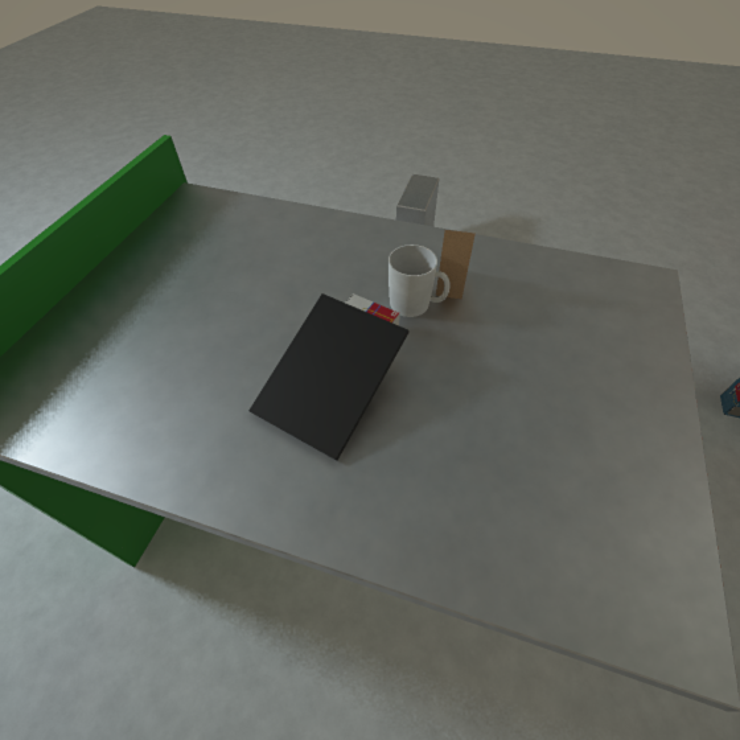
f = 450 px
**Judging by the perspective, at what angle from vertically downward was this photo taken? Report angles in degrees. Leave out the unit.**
38

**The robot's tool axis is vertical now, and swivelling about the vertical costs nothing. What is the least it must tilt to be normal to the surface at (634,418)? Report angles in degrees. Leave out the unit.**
0

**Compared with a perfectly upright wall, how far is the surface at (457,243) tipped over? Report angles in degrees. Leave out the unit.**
0

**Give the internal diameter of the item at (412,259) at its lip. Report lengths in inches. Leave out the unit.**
3.3

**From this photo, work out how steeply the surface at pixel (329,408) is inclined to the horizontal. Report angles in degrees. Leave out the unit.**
20

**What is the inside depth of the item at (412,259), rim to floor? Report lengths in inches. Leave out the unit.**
3.9

